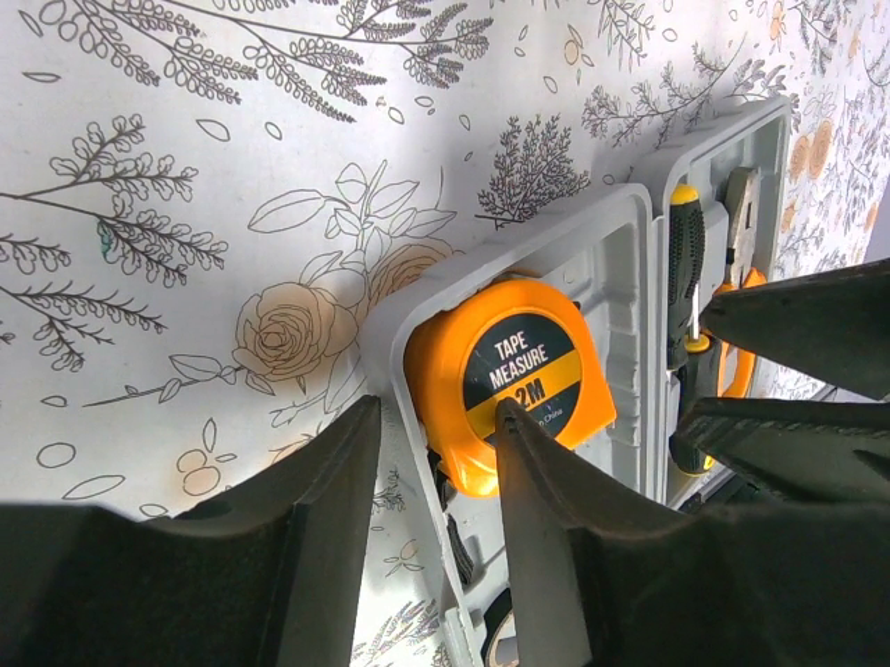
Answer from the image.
If you kept only the pixel columns with index above width / 2, would the part of the tool case at pixel [626, 242] still be visible?
Yes.
Would the part of the tool case at pixel [626, 242] survive a crop that discards the right half of the image?
No.
